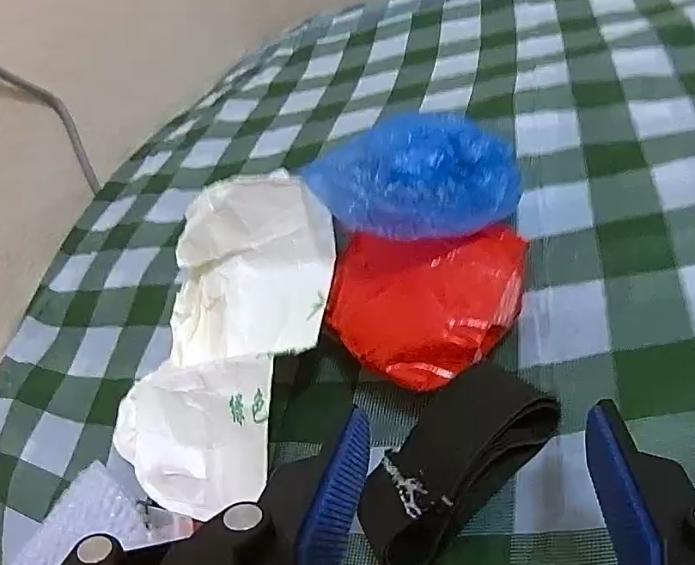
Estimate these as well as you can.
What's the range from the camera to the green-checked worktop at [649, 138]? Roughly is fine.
20 cm
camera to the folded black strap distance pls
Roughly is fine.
12 cm
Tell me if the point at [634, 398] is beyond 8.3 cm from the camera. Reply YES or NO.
YES
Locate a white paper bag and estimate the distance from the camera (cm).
[236, 327], 21 cm
